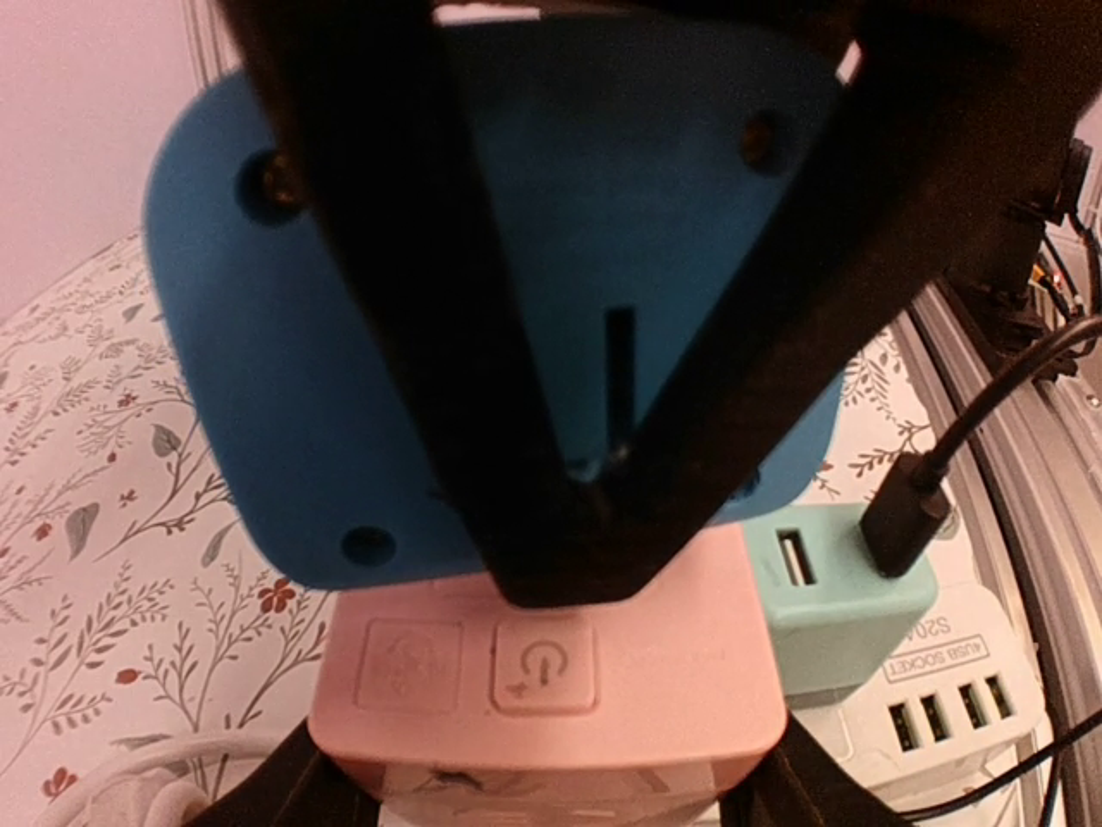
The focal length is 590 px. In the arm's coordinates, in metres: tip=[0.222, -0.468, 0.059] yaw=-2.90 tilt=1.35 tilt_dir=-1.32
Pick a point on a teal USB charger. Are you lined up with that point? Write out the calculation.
Teal USB charger: at (839, 615)
Going straight down, the gripper lands at: (547, 708)
Offset right in the picture ~ 0.047 m
Offset up in the picture ~ 0.003 m
Picture right, in the arm's axes = (cos(yaw), sin(yaw)) = (cos(-2.90), sin(-2.90)) = (-0.971, -0.239)
Picture up, in the arm's axes = (-sin(yaw), cos(yaw)) = (0.239, -0.971)
Move = offset right * picture right + offset up * picture up = 0.047 * (-0.971, -0.239) + 0.003 * (0.239, -0.971) = (-0.045, -0.014) m
Target = tip + move = (0.222, -0.468) + (-0.045, -0.014) = (0.177, -0.482) m
Length of the move = sqrt((-0.045)**2 + (-0.014)**2) = 0.047 m
Lined up (within 0.02 m)? 0.047 >= 0.02, so no
